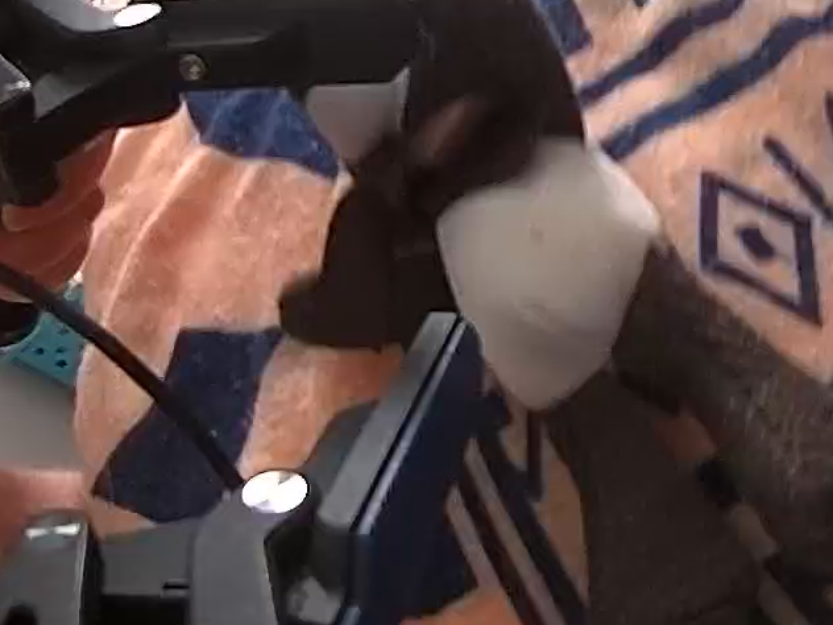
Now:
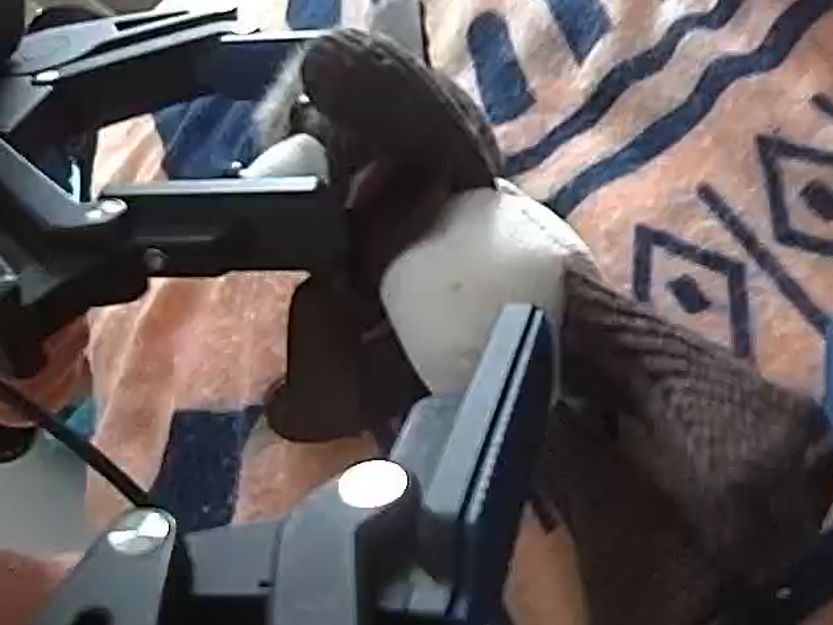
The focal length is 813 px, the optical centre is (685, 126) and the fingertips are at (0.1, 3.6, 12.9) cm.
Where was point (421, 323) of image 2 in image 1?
[490, 265]
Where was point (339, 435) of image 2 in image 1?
[377, 346]
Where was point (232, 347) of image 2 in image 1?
[249, 266]
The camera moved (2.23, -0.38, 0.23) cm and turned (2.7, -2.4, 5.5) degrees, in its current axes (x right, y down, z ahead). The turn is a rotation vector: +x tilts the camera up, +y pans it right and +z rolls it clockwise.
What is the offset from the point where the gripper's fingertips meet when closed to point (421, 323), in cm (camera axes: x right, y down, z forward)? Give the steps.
Match in image 1: (490, 265)
Lens distortion: too large to triangulate
Estimated depth ≈ 12.9 cm
Right of the camera ≈ -4.4 cm
Down from the camera ≈ 3.3 cm
Offset = (right, down, depth) - fingertips = (-4.4, 3.3, 12.9) - (0.1, 3.6, 12.9) = (-4.5, -0.3, 0.0) cm
Between the fingers? maybe
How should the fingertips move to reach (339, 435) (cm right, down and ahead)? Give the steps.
Match in image 1: (377, 346)
Lens distortion: too large to triangulate
Estimated depth ≈ 16.2 cm
Right of the camera ≈ -7.8 cm
Down from the camera ≈ 7.0 cm
Offset = (right, down, depth) - fingertips = (-7.8, 7.0, 16.2) - (0.1, 3.6, 12.9) = (-7.9, 3.4, 3.3) cm
Between the fingers? no
